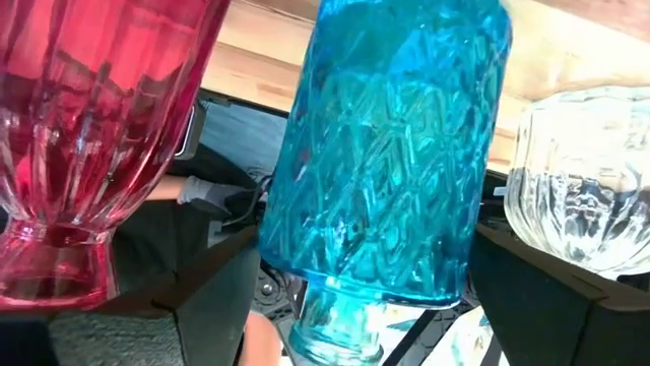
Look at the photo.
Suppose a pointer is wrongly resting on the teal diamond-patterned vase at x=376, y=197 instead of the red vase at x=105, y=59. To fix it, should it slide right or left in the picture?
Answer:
left
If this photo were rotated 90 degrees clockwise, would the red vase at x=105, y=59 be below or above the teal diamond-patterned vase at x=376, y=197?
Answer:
above
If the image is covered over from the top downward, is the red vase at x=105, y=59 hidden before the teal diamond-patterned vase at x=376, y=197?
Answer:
yes
